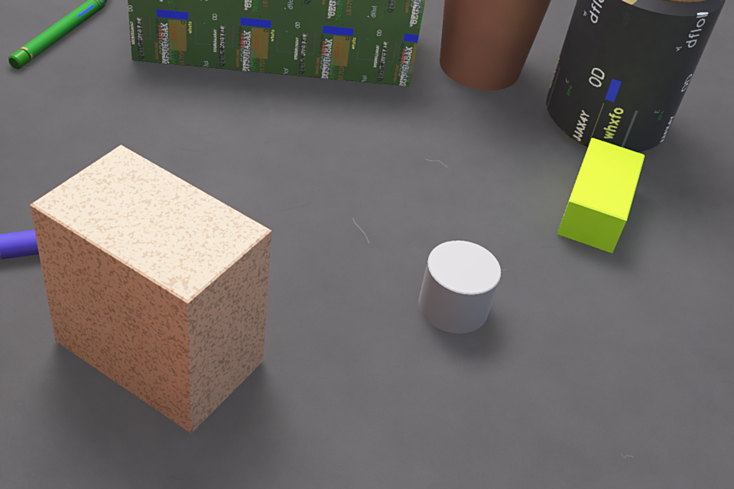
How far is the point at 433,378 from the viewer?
1.435ft

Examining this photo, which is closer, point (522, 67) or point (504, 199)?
point (504, 199)

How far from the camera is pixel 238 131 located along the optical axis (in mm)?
552

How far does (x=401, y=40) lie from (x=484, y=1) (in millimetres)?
57

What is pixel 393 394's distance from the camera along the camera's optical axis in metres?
0.428

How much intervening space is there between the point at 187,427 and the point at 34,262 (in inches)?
5.06

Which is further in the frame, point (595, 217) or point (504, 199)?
point (504, 199)

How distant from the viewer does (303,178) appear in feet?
1.734

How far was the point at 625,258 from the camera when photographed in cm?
51.3

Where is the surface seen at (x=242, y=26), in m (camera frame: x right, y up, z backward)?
(-0.077, 0.136, -0.572)

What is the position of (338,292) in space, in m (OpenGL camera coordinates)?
(-0.015, -0.024, -0.469)

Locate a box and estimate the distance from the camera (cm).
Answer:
(154,283), 34.5 cm

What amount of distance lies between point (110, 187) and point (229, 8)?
223 millimetres

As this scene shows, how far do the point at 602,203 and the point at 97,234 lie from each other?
27.6 cm

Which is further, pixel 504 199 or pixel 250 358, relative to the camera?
pixel 504 199

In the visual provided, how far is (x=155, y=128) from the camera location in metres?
0.544

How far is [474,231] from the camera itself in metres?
0.514

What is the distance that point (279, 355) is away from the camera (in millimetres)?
436
